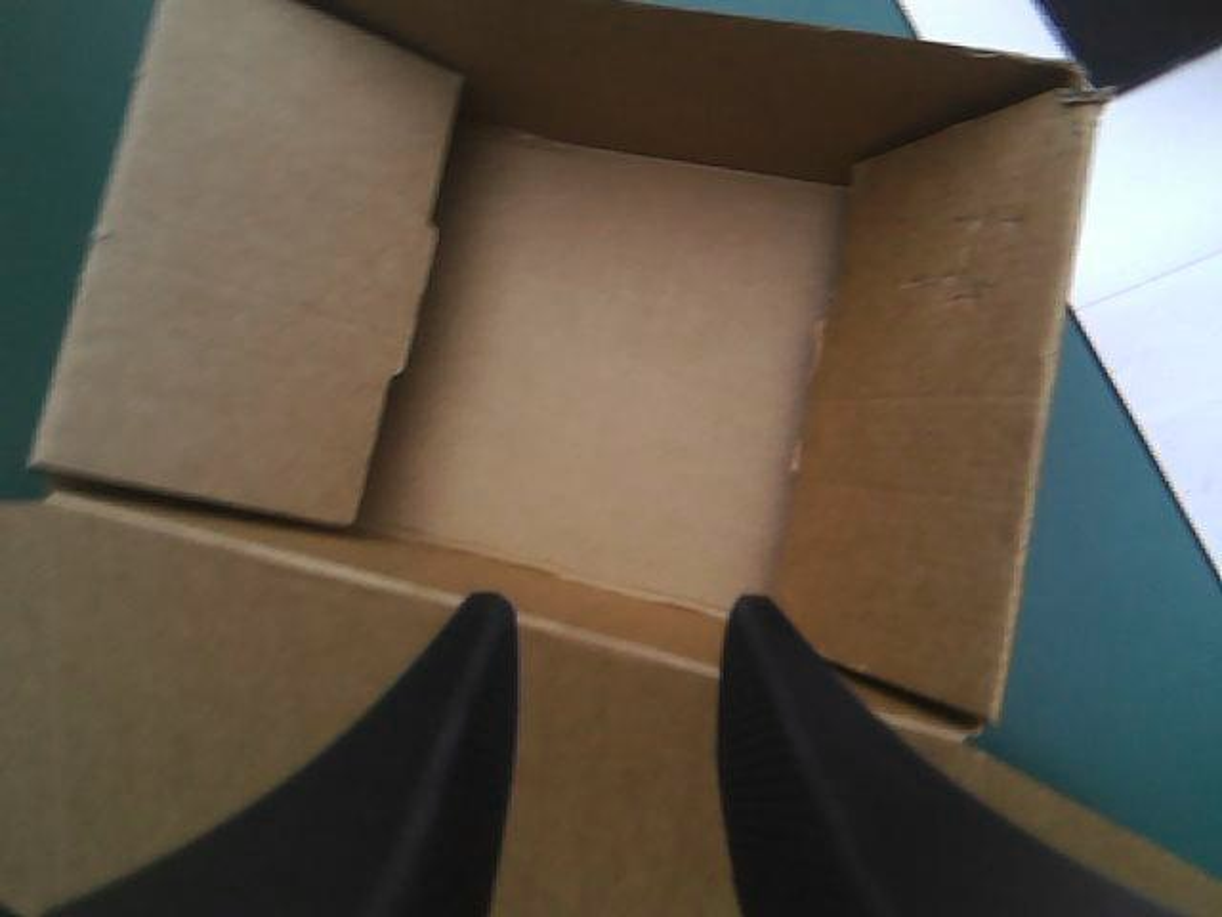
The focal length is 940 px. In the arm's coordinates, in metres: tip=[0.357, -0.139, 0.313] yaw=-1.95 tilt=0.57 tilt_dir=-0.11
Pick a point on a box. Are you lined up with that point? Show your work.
Box: at (625, 316)
Going straight down, the gripper lands at: (713, 619)
Error right in the image ~ -0.035 m
Error up in the image ~ 0.115 m
Image right, in the arm's axes = (cos(yaw), sin(yaw)) = (cos(-1.95), sin(-1.95)) = (-0.370, -0.929)
Image up, in the arm's axes = (-sin(yaw), cos(yaw)) = (0.929, -0.370)
Move = error right * image right + error up * image up = -0.035 * (-0.370, -0.929) + 0.115 * (0.929, -0.370) = (0.120, -0.010) m
New position = tip + move = (0.357, -0.139) + (0.120, -0.010) = (0.477, -0.149) m
Distance to move = sqrt(0.120**2 + (-0.010)**2) = 0.120 m
Lined up (within 0.02 m)? 0.120 >= 0.02, so no
